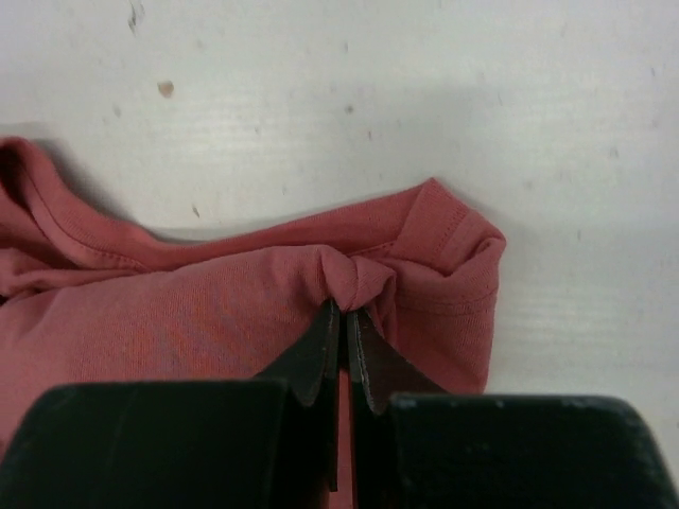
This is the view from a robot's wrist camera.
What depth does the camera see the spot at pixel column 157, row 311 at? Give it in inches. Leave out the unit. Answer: 5.9
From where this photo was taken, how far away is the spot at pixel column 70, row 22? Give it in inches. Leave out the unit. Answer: 6.2
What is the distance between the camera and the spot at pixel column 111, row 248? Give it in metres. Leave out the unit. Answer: 0.171
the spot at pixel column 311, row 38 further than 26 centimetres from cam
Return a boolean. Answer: false
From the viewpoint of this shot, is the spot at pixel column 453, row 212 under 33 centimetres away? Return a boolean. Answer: true
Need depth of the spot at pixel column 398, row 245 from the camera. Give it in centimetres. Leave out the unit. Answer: 15.0
